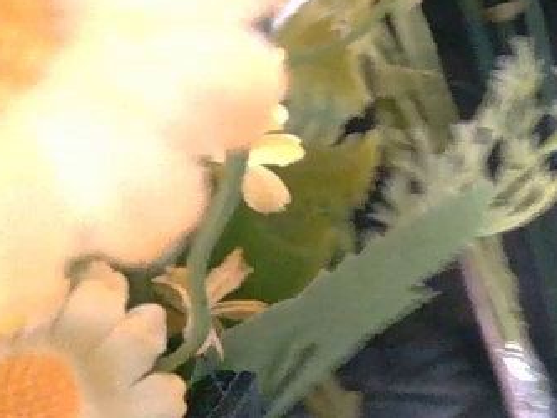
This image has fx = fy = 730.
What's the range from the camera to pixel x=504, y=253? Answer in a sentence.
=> It's about 162mm away.
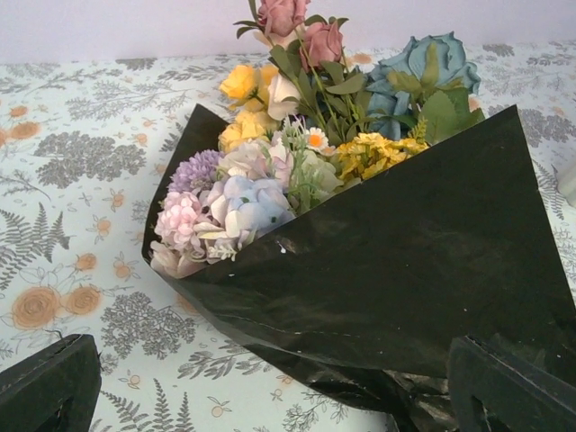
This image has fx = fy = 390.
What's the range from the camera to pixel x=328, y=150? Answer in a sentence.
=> It's about 326mm away.
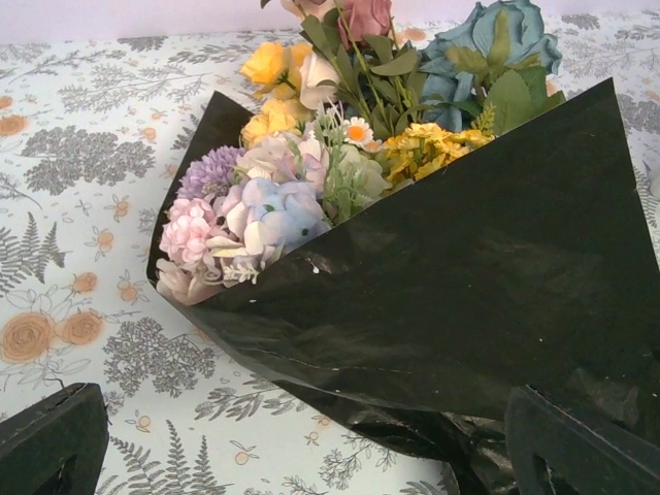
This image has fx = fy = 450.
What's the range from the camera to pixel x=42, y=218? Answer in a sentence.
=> It's about 377mm away.
